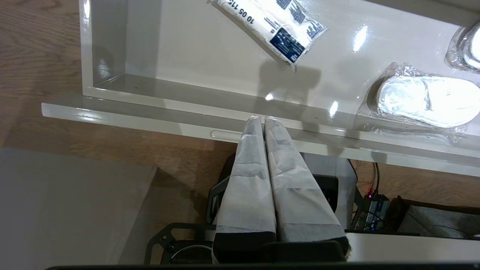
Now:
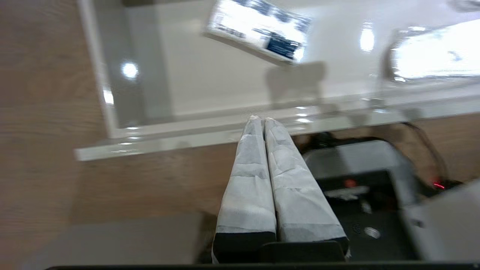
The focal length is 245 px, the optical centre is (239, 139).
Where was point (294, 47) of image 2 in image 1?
[299, 51]
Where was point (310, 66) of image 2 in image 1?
[306, 71]
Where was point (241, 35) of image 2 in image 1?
[250, 19]
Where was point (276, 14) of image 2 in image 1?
[291, 9]
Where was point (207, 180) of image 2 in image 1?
[169, 140]
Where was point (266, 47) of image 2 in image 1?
[271, 41]
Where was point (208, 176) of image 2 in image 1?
[171, 136]
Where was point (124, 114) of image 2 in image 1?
[101, 68]
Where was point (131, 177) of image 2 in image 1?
hidden
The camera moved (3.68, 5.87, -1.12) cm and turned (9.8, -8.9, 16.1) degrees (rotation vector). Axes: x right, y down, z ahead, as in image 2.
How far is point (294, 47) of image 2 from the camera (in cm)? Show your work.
In image 1: (299, 51)
Lens distortion: small
Without the rotation = (299, 51) rotated by (-9.8, 8.9, -16.1) degrees = (315, 75)
Disparity in y = 75 - 47 = 28 px
Pixels from centre = 75 - 139 = -64 px
Depth = (focal length · move down - pixels from centre · move ahead) / disparity = (245 · 5.87 - (-64) · (-1.12)) / 28 = (1438.15 - 71.68) / 28 = 1366.47 / 28 = 48.8 cm
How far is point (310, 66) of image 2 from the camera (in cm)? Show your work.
In image 1: (306, 71)
Lens distortion: small
Without the rotation = (306, 71) rotated by (-9.8, 8.9, -16.1) degrees = (329, 91)
Disparity in y = 91 - 66 = 25 px
Pixels from centre = 91 - 139 = -48 px
Depth = (focal length · move down - pixels from centre · move ahead) / disparity = (245 · 5.87 - (-48) · (-1.12)) / 25 = (1438.15 - 53.76) / 25 = 1384.39 / 25 = 55.4 cm
